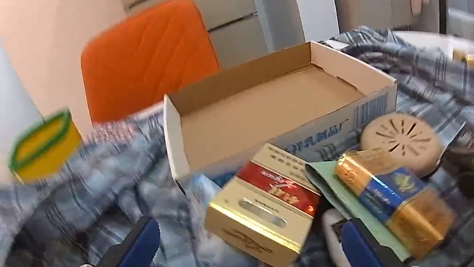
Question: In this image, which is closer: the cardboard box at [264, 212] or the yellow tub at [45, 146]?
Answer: The cardboard box sits closer.

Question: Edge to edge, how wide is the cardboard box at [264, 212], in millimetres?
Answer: 55 millimetres wide.

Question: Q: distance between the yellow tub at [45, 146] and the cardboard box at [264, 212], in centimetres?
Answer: The distance is about 33.3 centimetres.

